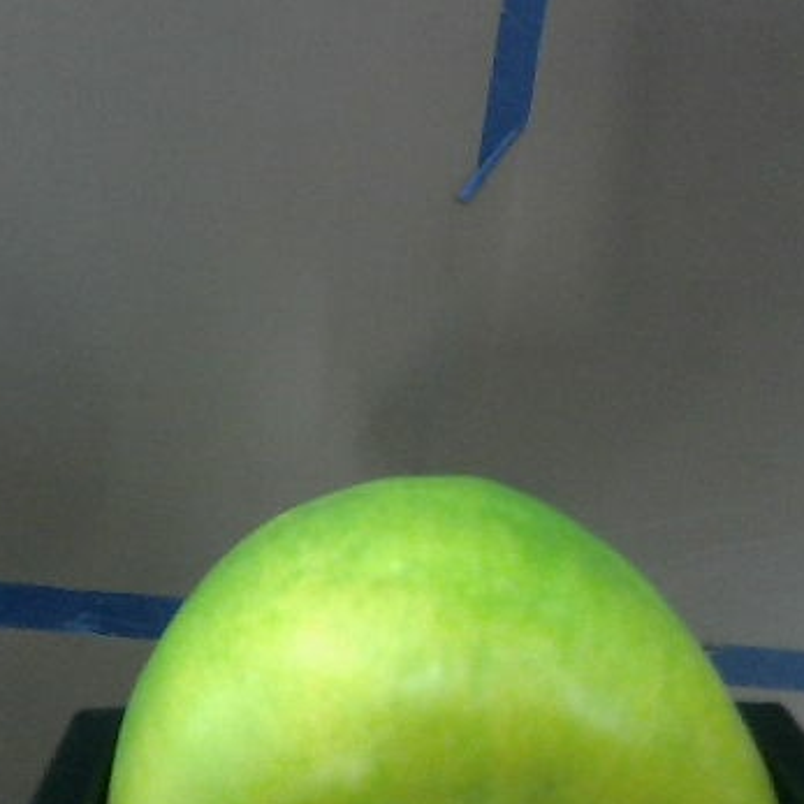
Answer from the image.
**Question:** If I want the jaws centered on the green apple near column 422, row 696 vertically in the wrist view, how far up or down do I go? Report lengths in centimetres.
**Answer:** 2.4 up

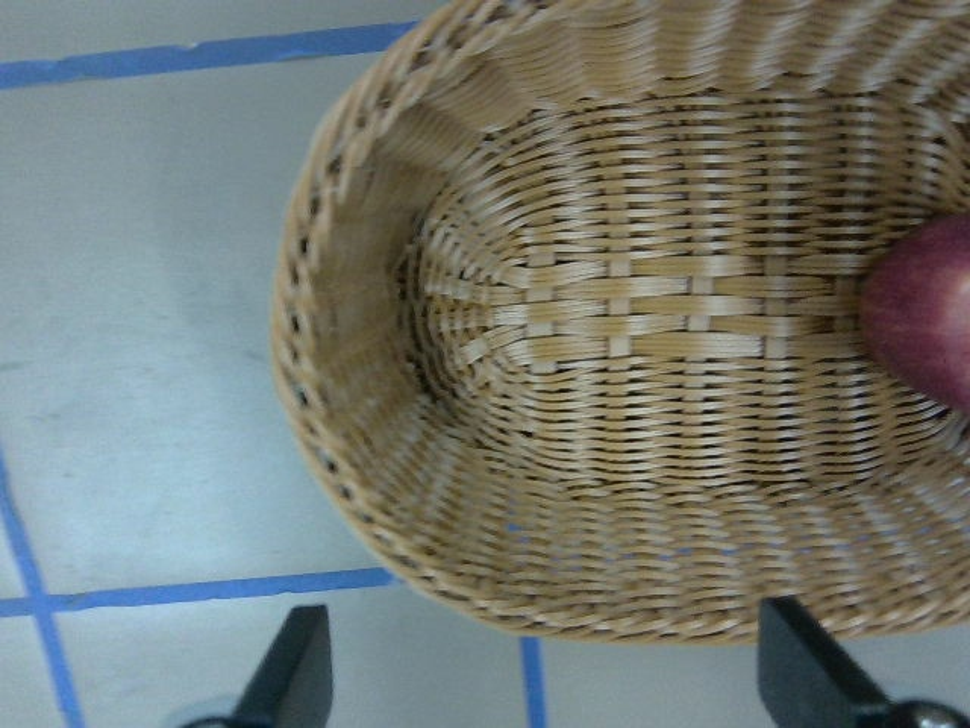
**Question:** If I want the jaws centered on the maroon apple near column 914, row 314 vertically in the wrist view, how far up or down do I go? Report lengths in centimetres.
**Answer:** 6.4 up

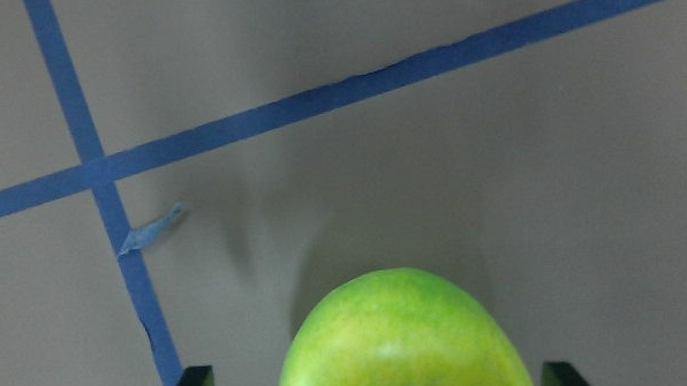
**Question:** If I want the jaws centered on the green apple near column 400, row 371 vertically in the wrist view, how far up or down do I go? Report lengths in centimetres.
**Answer:** 0.7 up

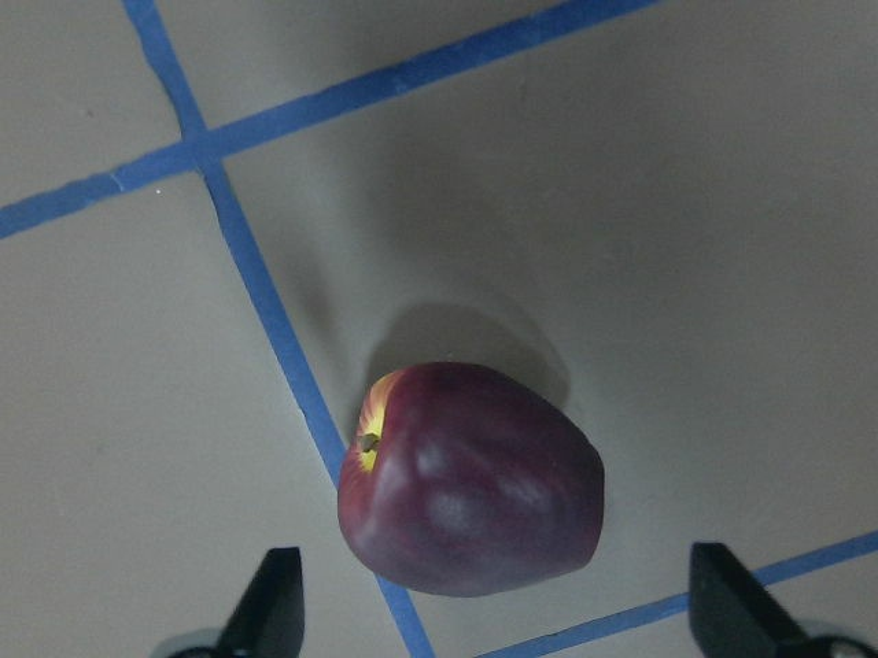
**Question:** If I want the jaws centered on the red apple near column 471, row 490 vertically in the wrist view, how far up or down do I go? Report lengths in centimetres.
**Answer:** 1.0 up

